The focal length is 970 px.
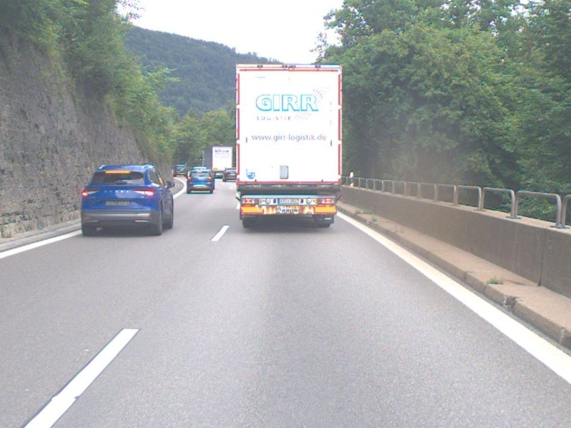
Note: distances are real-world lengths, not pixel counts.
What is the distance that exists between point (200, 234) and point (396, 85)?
35.9 metres

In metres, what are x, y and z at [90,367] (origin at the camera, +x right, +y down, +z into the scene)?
(-1.51, 1.13, 7.67)

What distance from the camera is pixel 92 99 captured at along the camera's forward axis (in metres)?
37.5

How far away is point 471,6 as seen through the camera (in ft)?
236

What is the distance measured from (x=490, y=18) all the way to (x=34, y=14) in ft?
166

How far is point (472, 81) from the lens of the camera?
53004mm

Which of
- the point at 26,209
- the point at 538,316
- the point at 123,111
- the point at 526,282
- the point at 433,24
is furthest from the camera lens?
the point at 433,24

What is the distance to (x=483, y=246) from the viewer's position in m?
16.1

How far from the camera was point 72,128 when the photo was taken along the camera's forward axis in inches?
1247

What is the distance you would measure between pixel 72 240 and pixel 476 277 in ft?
35.8

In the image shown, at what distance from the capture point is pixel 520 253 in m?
13.5

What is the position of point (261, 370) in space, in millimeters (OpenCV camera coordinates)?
(-183, 1140, 7525)

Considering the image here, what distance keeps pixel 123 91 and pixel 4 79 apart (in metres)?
21.2

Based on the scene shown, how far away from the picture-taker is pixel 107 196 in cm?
2134

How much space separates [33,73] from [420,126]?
29.4 m

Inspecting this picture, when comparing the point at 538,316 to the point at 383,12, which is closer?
the point at 538,316

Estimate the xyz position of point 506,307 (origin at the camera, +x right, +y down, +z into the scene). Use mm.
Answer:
(2504, 1001, 10994)

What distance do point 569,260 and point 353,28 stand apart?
6008 cm

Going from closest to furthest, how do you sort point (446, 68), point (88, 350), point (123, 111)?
1. point (88, 350)
2. point (123, 111)
3. point (446, 68)

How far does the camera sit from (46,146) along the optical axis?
1069 inches

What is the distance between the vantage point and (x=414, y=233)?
70.8 feet

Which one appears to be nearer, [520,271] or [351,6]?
[520,271]

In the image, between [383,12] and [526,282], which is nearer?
[526,282]
